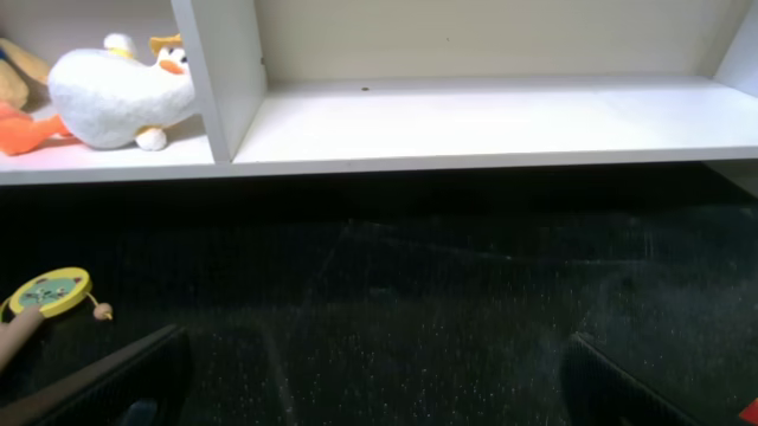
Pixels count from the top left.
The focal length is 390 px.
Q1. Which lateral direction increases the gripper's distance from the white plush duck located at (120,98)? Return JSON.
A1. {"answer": "right"}

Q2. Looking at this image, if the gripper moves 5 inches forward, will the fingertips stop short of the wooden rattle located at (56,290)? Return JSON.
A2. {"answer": true}

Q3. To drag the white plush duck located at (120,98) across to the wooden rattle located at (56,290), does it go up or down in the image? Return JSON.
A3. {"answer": "down"}

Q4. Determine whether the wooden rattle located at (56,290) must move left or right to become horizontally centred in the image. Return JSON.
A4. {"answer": "right"}

